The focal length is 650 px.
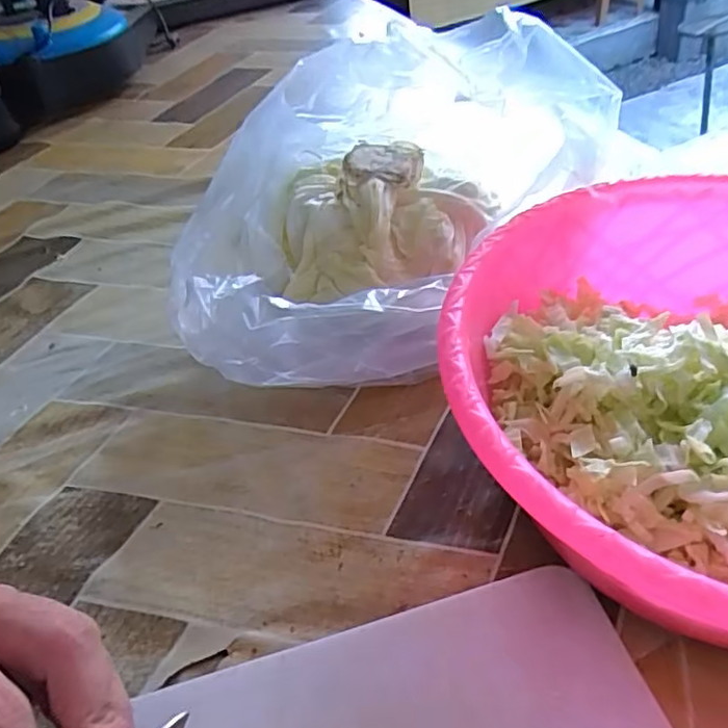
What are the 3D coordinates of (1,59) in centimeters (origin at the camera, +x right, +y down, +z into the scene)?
(-34.8, -29.3, 64.1)

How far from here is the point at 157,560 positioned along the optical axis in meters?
0.294

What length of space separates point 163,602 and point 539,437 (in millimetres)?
174

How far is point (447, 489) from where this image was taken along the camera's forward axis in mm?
310

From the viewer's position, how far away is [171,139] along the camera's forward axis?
2.084 feet

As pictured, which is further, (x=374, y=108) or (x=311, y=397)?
(x=374, y=108)

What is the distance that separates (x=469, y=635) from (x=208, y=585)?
0.376 feet

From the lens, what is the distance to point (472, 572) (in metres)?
0.277

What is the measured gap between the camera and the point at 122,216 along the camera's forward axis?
52.5cm

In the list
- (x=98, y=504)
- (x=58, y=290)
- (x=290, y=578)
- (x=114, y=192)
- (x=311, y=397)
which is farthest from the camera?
(x=114, y=192)

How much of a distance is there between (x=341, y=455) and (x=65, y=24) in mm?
590

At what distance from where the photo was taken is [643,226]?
33.8cm

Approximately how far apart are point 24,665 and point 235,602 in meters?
0.100

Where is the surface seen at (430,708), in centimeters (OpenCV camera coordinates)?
(2.4, 12.5, 23.2)

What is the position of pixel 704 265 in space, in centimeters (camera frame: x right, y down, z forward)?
(18.3, -5.3, 34.2)

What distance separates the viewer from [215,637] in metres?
0.265

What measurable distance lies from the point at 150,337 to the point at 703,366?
31.0 centimetres

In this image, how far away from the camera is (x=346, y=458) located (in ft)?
1.078

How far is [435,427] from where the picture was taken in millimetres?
336

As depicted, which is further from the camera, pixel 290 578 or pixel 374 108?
pixel 374 108

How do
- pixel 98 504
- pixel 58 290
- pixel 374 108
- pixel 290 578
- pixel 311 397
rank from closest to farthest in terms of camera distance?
pixel 290 578
pixel 98 504
pixel 311 397
pixel 374 108
pixel 58 290

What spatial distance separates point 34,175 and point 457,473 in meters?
0.494

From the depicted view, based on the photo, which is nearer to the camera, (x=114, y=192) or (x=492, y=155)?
(x=492, y=155)
